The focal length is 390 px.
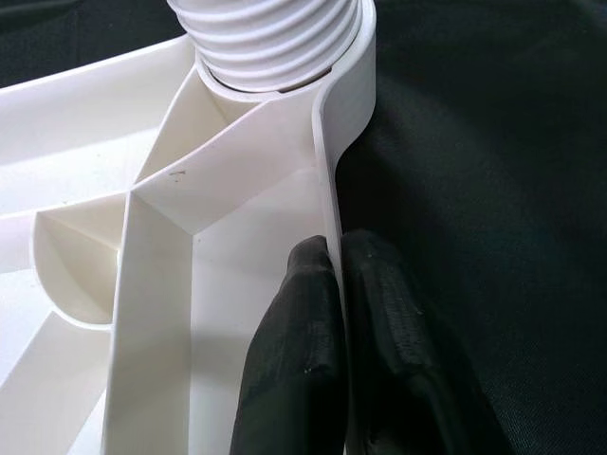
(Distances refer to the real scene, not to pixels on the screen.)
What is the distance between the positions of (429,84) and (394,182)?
53mm

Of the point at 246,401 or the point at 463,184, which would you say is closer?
the point at 246,401

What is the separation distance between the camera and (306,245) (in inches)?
3.29

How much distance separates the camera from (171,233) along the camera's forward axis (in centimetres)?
14.9

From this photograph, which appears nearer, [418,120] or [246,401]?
[246,401]

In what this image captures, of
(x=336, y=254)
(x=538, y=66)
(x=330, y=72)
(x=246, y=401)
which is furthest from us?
(x=538, y=66)

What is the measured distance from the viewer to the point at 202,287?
0.147m

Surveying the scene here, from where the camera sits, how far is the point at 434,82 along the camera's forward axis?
0.170 metres

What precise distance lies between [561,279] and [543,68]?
94 millimetres

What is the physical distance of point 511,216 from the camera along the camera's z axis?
0.136 metres

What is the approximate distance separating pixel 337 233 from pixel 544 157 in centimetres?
10.2

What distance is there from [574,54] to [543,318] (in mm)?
117

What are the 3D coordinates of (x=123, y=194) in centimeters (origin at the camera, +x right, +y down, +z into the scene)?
(-6.7, -1.2, 13.9)

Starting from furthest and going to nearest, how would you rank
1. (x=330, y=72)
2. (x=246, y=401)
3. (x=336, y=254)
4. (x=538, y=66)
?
(x=538, y=66), (x=330, y=72), (x=336, y=254), (x=246, y=401)

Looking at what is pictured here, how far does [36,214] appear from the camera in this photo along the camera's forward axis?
0.149 m

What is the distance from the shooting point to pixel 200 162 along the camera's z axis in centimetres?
13.4

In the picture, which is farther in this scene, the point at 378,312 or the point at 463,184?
the point at 463,184

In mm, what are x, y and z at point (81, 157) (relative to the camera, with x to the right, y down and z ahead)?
(-122, -37, 205)

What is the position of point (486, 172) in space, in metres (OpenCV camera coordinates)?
(0.068, -0.021, 0.146)

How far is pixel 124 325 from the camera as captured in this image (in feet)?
0.370

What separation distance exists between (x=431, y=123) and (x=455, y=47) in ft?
0.149

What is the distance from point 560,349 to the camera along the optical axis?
0.375 feet
